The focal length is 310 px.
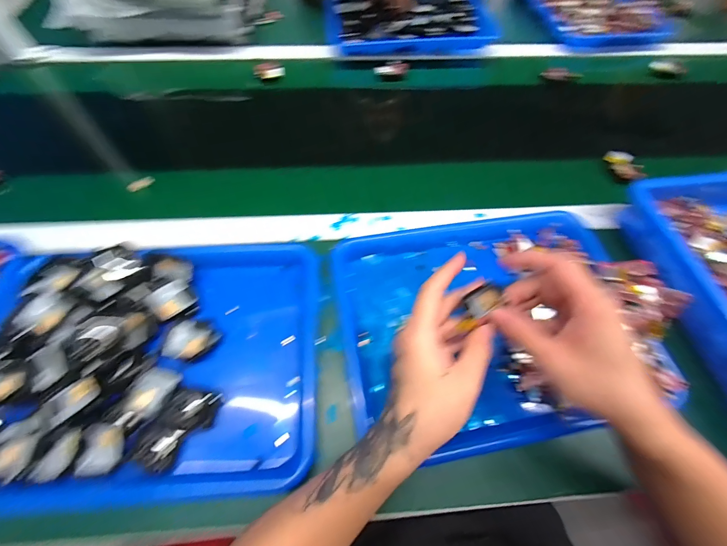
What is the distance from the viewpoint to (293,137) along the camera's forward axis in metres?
1.005

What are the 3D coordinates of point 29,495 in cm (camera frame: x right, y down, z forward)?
(-28.5, 18.9, 26.8)

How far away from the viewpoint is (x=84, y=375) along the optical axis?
0.978 ft

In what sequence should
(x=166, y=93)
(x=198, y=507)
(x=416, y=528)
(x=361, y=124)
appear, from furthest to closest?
(x=361, y=124)
(x=166, y=93)
(x=416, y=528)
(x=198, y=507)

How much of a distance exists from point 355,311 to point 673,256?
14.44 inches

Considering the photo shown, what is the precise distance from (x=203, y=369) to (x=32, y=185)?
24.47 inches

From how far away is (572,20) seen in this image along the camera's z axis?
2.205ft

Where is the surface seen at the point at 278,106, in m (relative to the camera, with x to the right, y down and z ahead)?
(-0.258, -0.502, 0.947)

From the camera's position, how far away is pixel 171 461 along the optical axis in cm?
29.0

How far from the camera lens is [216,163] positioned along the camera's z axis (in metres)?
0.967

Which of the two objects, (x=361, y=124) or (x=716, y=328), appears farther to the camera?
(x=361, y=124)

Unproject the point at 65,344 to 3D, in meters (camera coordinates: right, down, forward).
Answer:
(-0.288, 0.069, 0.303)

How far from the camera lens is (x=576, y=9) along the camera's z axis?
26.84 inches

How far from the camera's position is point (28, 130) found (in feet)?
1.985

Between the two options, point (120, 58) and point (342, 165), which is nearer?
point (120, 58)

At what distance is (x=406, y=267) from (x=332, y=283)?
10.1cm

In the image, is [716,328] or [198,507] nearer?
[198,507]

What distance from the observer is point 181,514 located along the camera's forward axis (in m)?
0.266

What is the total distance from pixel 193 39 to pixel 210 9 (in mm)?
68

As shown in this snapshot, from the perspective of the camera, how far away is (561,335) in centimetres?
23.6

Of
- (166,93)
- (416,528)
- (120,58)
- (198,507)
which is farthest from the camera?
(166,93)

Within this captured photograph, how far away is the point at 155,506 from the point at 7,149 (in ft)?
2.307

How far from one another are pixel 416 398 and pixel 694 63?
110.2cm
